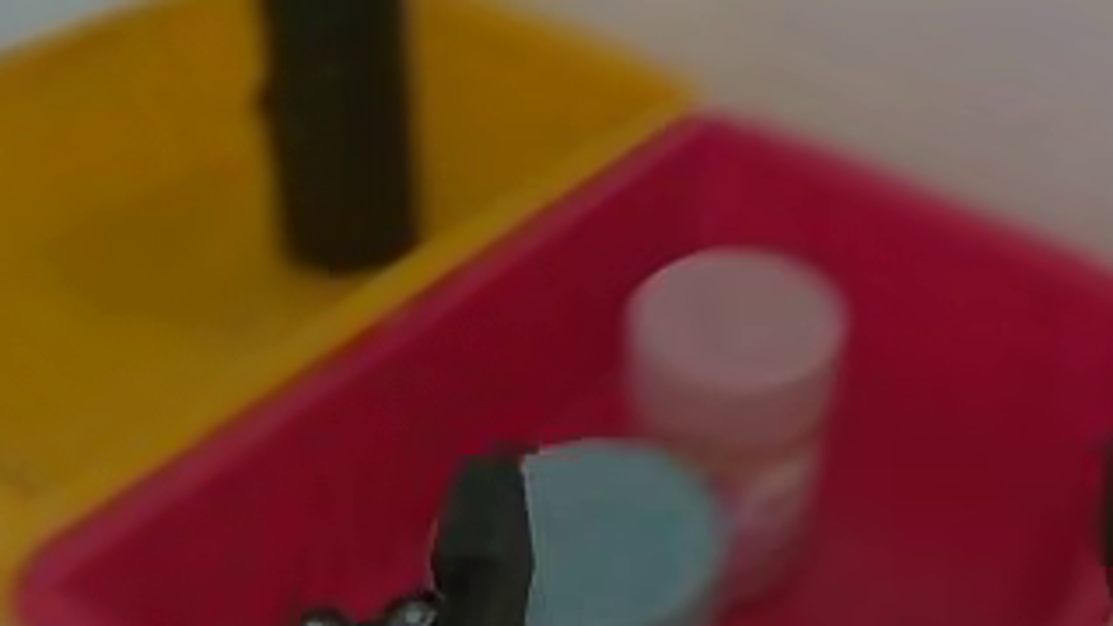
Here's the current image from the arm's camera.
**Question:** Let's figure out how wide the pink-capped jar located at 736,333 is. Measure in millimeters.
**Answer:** 44

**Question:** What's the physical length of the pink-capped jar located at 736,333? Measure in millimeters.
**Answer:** 88

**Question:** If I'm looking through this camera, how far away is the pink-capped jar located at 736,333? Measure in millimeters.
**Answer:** 324

